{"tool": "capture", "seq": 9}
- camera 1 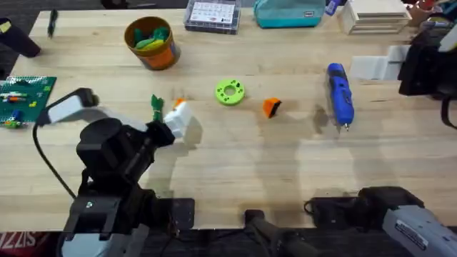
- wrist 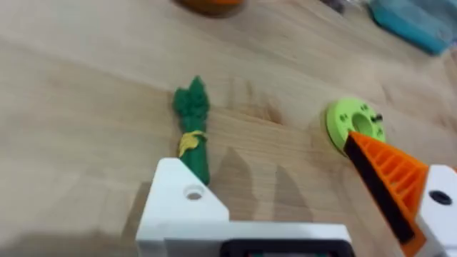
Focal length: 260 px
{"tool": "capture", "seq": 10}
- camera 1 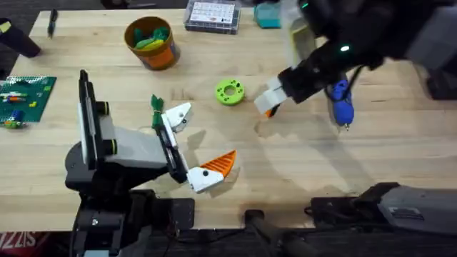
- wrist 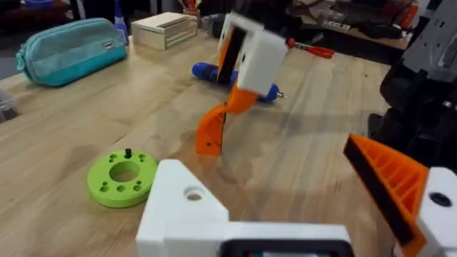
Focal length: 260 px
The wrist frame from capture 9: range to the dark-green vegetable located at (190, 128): 0.232 m
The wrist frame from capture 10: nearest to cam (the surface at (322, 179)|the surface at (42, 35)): The surface at (322, 179)
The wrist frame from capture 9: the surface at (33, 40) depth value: 0.219 m
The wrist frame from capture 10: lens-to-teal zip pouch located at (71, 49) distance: 0.544 m
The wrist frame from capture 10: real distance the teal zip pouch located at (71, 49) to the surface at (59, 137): 0.234 m
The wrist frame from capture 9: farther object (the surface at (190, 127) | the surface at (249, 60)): The surface at (249, 60)
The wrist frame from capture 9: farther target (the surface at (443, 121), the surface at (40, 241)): The surface at (443, 121)
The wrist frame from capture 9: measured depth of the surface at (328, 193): 0.295 m
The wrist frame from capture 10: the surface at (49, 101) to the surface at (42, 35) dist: 0.131 m
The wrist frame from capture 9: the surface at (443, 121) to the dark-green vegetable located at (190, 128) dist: 0.507 m
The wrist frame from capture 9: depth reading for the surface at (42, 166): 0.190 m
